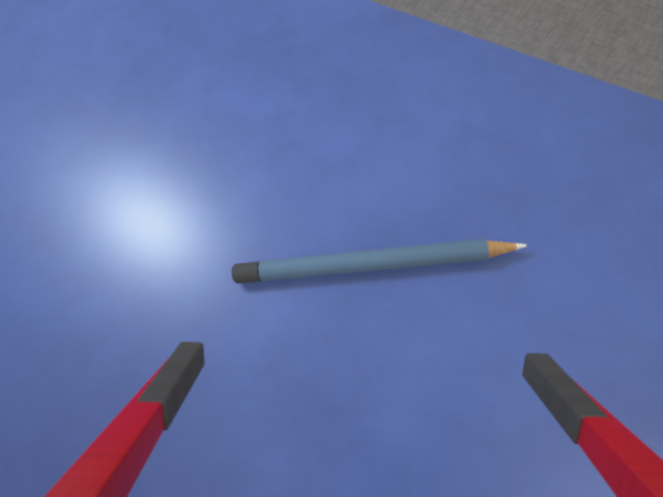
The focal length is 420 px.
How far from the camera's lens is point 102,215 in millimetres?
251

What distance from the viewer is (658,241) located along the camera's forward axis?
0.199 metres

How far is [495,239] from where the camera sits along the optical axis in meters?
0.211

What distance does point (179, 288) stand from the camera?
22.5 centimetres

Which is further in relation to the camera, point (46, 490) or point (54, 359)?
point (54, 359)

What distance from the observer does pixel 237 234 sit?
0.233m

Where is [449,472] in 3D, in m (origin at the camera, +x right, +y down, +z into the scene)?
(0.050, 0.095, 0.175)

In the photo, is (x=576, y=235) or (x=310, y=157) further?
(x=310, y=157)

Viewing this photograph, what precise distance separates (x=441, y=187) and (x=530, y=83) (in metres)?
0.088

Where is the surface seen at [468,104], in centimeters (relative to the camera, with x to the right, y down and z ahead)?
(8.1, -8.5, 24.5)

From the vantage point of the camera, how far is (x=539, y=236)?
0.684ft

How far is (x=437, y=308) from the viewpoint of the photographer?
202 mm

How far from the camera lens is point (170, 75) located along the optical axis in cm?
28.9

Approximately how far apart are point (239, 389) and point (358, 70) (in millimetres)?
203

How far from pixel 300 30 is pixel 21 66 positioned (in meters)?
0.216

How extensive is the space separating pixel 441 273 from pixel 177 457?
0.501 feet

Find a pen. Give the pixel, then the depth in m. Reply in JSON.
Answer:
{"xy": [371, 260], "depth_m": 0.205}

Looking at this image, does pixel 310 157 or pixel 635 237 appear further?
pixel 310 157
